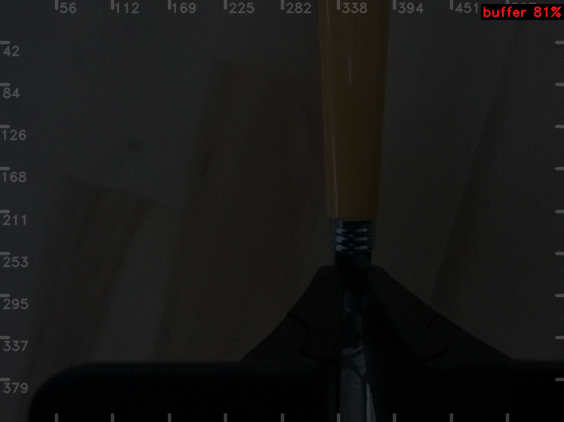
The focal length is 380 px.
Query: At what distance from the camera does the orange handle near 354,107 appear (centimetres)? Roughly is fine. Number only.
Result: 9
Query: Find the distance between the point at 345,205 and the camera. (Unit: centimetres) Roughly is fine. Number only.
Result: 10
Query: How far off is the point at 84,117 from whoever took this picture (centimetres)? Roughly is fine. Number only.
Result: 13
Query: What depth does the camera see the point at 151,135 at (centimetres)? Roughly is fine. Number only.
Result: 13
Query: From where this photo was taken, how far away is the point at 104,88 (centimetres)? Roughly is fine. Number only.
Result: 13
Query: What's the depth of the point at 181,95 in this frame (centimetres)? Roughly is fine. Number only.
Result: 12
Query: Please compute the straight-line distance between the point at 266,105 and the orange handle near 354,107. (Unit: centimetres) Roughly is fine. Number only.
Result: 4
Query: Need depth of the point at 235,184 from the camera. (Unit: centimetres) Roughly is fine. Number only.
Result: 13
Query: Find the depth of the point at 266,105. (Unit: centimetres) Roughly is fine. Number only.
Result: 12
